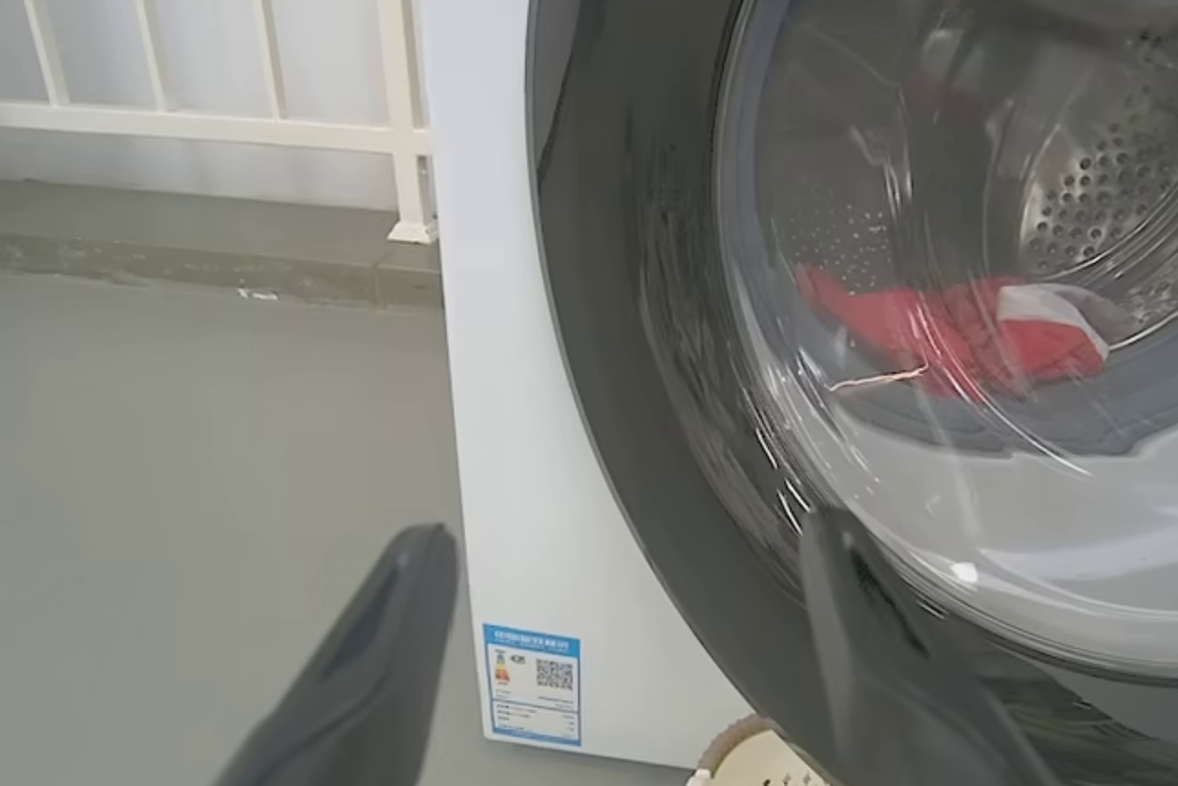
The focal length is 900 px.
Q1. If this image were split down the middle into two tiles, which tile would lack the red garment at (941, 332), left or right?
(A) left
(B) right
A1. A

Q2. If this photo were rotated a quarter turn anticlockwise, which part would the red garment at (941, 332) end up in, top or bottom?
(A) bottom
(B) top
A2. B

